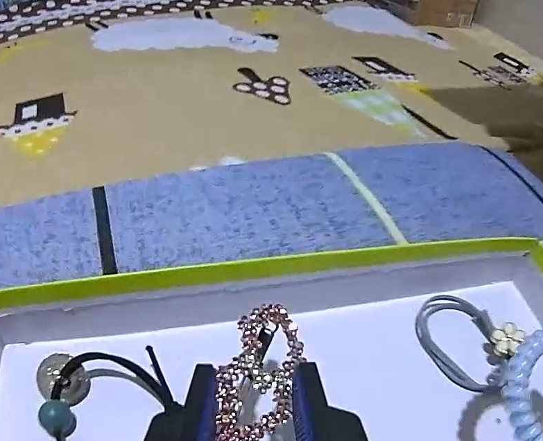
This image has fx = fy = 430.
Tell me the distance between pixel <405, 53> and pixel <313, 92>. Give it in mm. 348 mm
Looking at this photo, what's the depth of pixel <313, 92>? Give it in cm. 56.3 cm
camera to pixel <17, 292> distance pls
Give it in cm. 14.5 cm
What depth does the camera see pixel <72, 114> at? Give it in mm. 468 mm
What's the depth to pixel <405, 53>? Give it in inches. 30.9 in
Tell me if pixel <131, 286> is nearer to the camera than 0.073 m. no
